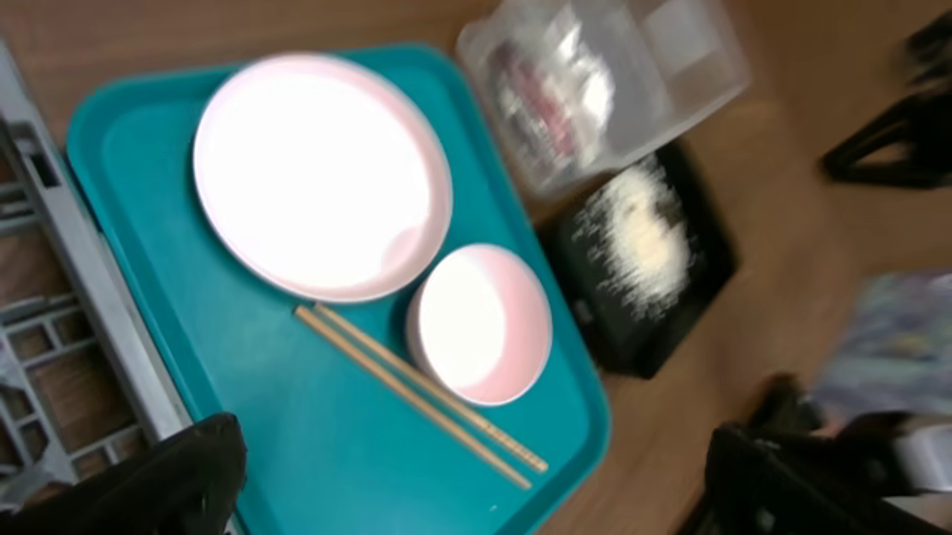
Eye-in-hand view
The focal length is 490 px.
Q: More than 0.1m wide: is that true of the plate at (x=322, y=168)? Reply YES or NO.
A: YES.
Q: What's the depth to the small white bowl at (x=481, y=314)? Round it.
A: Around 0.39m.
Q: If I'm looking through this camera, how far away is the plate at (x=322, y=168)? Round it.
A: Around 0.36m.
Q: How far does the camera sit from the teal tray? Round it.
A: Around 0.34m.
